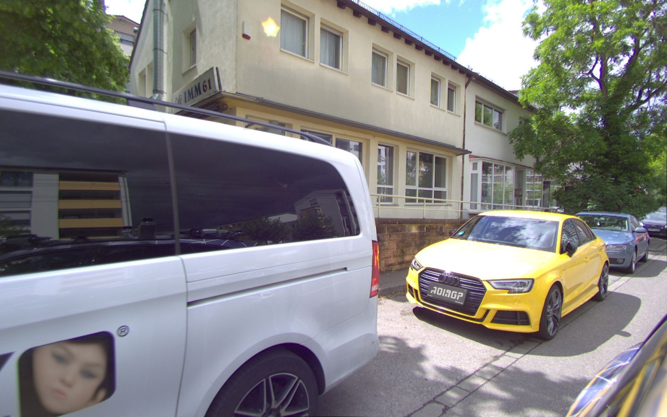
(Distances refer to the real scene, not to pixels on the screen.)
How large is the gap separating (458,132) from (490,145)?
140 inches

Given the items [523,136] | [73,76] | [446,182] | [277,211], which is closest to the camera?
[73,76]

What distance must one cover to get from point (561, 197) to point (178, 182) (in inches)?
766

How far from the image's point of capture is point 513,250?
4310 millimetres

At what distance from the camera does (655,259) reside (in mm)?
10275

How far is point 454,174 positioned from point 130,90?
14500 mm

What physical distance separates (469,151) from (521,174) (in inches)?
321

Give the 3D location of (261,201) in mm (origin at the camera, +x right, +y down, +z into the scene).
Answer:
(-338, -14, 1726)

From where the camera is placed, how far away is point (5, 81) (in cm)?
124

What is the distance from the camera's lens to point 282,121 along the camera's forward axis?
2013mm

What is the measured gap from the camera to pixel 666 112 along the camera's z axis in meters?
18.3

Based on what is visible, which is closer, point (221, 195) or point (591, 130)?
point (221, 195)

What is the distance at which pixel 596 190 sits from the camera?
49.4 ft

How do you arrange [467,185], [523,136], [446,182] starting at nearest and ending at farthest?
[446,182] < [467,185] < [523,136]

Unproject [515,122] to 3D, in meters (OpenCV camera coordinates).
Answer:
(10.32, -4.36, 19.10)

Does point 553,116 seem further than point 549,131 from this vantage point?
Yes

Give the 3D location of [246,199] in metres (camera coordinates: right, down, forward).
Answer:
(-0.41, -0.02, 1.73)

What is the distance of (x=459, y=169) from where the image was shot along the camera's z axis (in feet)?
48.8

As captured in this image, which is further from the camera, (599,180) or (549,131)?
(549,131)

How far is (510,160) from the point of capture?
61.6 ft

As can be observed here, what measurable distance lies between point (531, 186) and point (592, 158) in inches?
154

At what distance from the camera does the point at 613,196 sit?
14.5m

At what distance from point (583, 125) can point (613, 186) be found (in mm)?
2801
